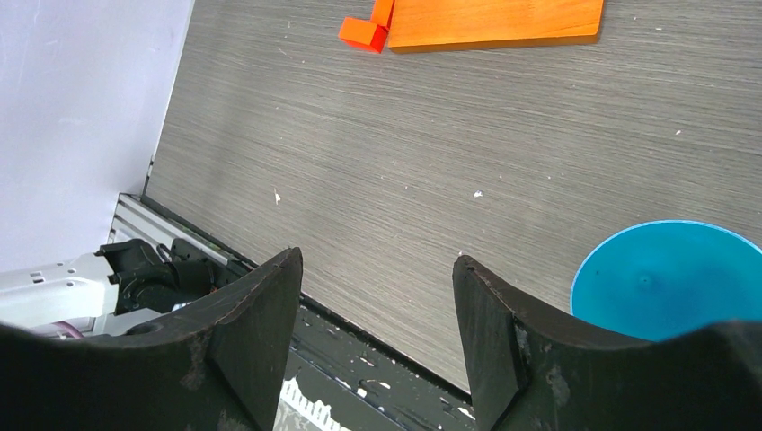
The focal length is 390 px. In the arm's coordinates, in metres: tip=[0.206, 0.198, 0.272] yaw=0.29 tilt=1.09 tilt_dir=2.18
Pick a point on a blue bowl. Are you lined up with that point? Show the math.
Blue bowl: at (668, 278)
Where the gripper would land if lowered straight down: (520, 262)
Offset right in the picture ≈ 0.113 m
Offset up in the picture ≈ -0.012 m
Picture right, in the arm's axes = (cos(yaw), sin(yaw)) = (cos(0.29), sin(0.29)) = (0.958, 0.286)
Picture up, in the arm's axes = (-sin(yaw), cos(yaw)) = (-0.286, 0.958)
Move = offset right × picture right + offset up × picture up = 0.113 × (0.958, 0.286) + (-0.012) × (-0.286, 0.958) = (0.112, 0.021) m
Goal = tip + move = (0.206, 0.198) + (0.112, 0.021) = (0.318, 0.219) m
Length of the move = √(0.112² + 0.021²) = 0.114 m
Lined up (within 0.02 m)? 0.114 ≥ 0.02, so no
